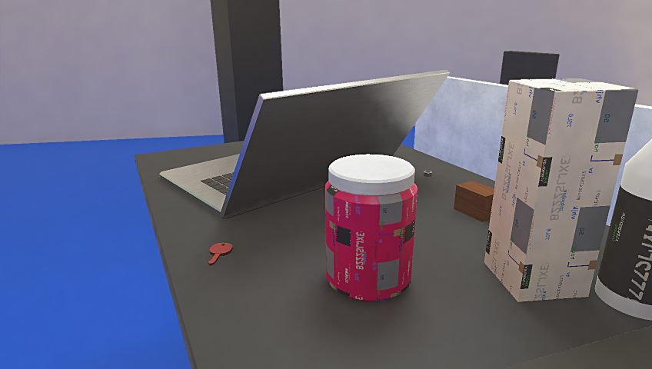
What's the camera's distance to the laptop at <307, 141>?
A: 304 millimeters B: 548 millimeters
B
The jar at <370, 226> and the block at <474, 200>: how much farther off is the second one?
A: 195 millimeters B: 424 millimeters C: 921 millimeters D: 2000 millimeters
A
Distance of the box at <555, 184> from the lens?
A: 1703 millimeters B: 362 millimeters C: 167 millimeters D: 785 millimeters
B
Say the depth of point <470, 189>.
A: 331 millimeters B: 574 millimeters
B
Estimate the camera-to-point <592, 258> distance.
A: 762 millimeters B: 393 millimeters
B
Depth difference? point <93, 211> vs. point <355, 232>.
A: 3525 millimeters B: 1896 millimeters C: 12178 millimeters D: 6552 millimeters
B
